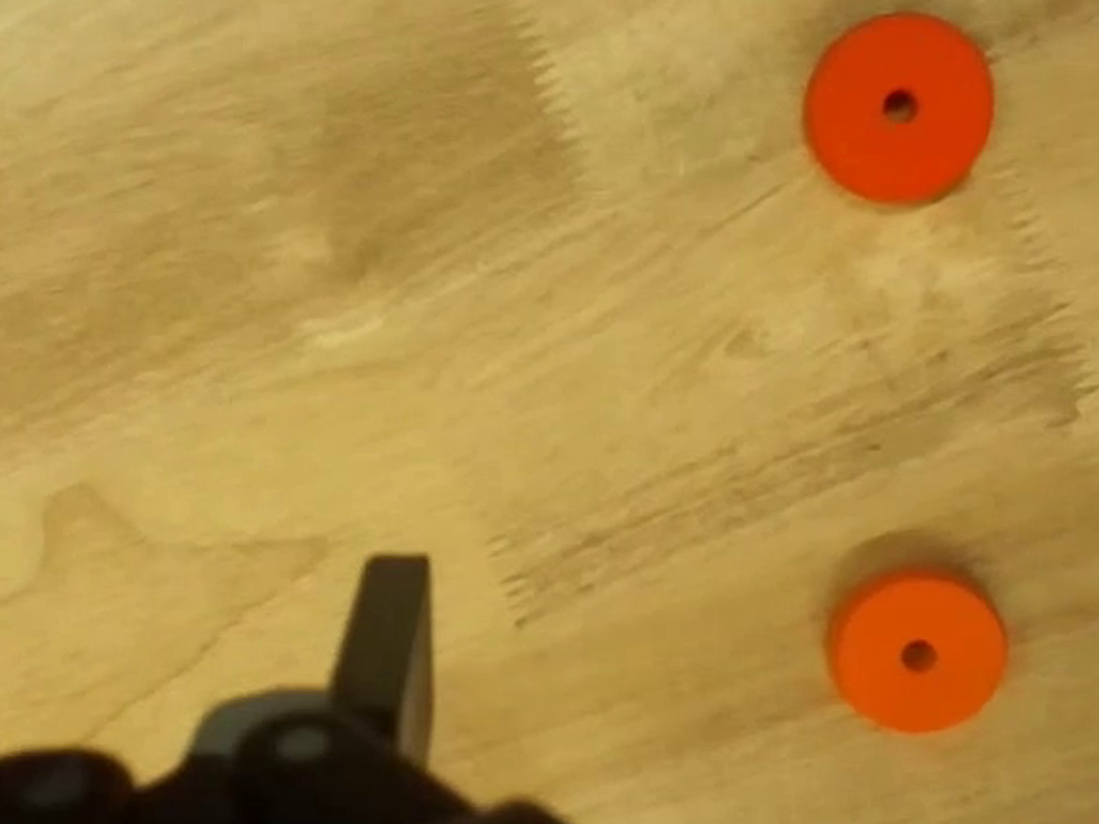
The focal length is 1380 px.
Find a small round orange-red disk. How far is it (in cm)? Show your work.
Position in the image: (898, 104)
Edges: (803, 108), (992, 108)
Apparent span = 992 - 803 = 189 px
True span: about 3.7 cm
Distance from the camera = focal length * true span / apparent span = 1380 * 3.7 / 189 = 27.0 cm
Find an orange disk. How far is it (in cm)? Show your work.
Position in the image: (915, 632)
Edges: (828, 652), (1005, 652)
Apparent span = 1005 - 828 = 177 px
True span: about 3.6 cm
Distance from the camera = focal length * true span / apparent span = 1380 * 3.6 / 177 = 28.1 cm
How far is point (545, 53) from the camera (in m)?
0.287
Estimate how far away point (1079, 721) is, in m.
0.304
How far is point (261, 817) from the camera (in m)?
0.109
